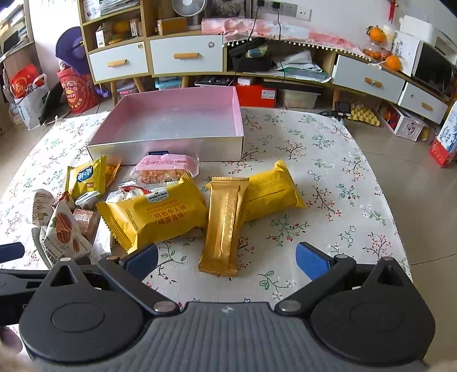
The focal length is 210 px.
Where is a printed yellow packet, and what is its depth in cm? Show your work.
Position in the image: (157, 216)
Edge pixels: (147, 194), (163, 240)
Size in pixels = √((163 − 147)² + (240 − 194)²) = 49 px
True size ≈ 4.6 cm
Distance = focal length × true size / size in pixels = 210 × 4.6 / 49 = 19.7 cm
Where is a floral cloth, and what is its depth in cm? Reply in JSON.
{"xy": [346, 217], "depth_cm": 25.7}
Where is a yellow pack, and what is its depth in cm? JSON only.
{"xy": [84, 178], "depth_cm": 25.2}
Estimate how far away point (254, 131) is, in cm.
37.7
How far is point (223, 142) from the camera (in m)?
0.292
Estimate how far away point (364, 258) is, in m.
0.216
